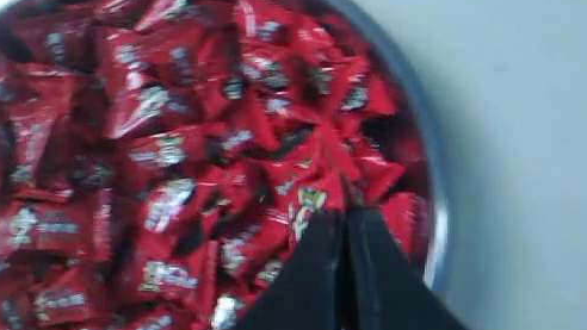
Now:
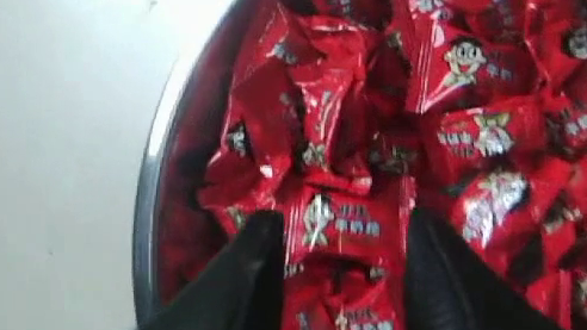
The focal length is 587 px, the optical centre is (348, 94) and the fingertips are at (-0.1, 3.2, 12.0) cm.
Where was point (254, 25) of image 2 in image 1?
out of view
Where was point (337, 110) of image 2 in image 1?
[46, 138]
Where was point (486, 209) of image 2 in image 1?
[164, 205]
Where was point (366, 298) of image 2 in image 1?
[62, 280]
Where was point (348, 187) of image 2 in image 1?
[52, 198]
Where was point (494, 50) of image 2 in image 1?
[175, 92]
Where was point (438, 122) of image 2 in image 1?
[130, 144]
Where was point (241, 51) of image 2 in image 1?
out of view
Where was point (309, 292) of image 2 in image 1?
[13, 284]
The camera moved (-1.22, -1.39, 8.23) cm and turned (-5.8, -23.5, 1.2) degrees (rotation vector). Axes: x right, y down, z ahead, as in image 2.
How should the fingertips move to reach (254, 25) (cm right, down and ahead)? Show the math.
In image 1: out of view, so can't triangulate
Depth ≈ 20.3 cm
Right of the camera = (x - centre x) × depth / focal length = (254 - 348) × 20.3 / 587 = -3.3 cm
Down from the camera = (y - centre y) × depth / focal length = (25 - 94) × 20.3 / 587 = -2.4 cm
Offset = (right, down, depth) - fingertips = (-3.3, -2.4, 20.3) - (-0.1, 3.2, 12.0) = (-3.2, -5.6, 8.3) cm
Would closing now pinch that exact spot? no
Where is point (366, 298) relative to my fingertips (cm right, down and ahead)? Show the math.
In image 1: (62, 280)
Lens distortion: small
Corrected for the turn = (62, 280) rotated by (5.8, 23.5, -1.2) degrees = (329, 204)
Parallax in y = 204 - 298 = -94 px
Pixels from centre = 204 - 94 = 110 px
Depth = (focal length × move down - pixels from centre × move ahead) / parallax = (587 × (-1.39) - 110 × 8.23) / (-94) = (-815.93 - 905.3) / (-94) = -1721.23 / (-94) = 18.3 cm
Right of the camera = (x - centre x) × depth / focal length = (366 - 348) × 18.3 / 587 = 0.6 cm
Down from the camera = (y - centre y) × depth / focal length = (298 - 94) × 18.3 / 587 = 6.4 cm
Offset = (right, down, depth) - fingertips = (0.6, 6.4, 18.3) - (-0.1, 3.2, 12.0) = (0.7, 3.2, 6.3) cm
Would closing now pinch that exact spot? no
